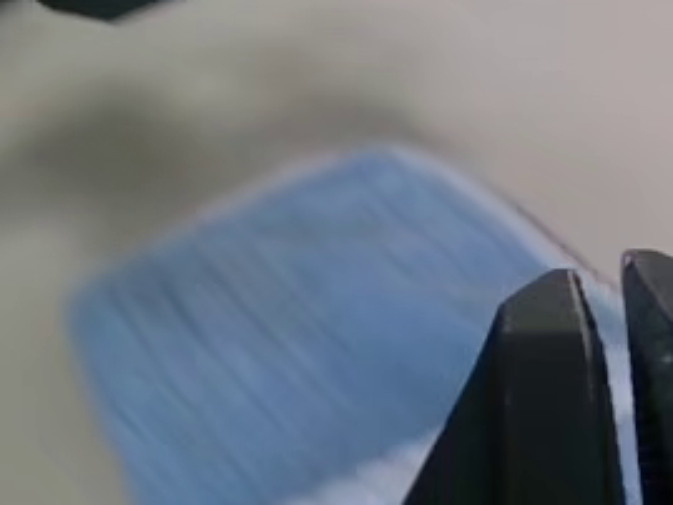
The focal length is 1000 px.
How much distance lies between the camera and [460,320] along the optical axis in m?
0.208

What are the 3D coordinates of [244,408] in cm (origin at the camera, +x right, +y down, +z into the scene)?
(-1.8, 3.2, 21.3)

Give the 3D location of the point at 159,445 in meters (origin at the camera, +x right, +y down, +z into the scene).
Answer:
(-0.036, 0.041, 0.220)

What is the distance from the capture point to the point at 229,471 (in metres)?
0.200

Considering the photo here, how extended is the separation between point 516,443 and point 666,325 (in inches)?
0.66

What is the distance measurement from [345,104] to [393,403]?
0.510 feet

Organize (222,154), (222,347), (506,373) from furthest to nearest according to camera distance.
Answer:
(222,154) → (222,347) → (506,373)

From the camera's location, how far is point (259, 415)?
209 millimetres

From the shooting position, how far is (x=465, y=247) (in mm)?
226

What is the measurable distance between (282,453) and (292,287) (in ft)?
0.166

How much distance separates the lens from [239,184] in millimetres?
311

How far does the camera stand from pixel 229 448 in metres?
0.206

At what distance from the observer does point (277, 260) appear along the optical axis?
24.9cm

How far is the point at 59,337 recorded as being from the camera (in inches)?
10.88

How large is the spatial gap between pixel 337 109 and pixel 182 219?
6.3 centimetres

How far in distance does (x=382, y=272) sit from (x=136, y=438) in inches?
2.53

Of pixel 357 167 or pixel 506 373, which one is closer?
pixel 506 373

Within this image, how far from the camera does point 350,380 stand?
20.6cm

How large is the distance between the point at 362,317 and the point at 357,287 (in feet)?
0.035

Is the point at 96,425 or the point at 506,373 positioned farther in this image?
the point at 96,425

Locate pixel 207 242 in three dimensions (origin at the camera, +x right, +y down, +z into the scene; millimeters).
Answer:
(-33, -3, 271)

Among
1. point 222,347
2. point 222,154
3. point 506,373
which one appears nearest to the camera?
point 506,373
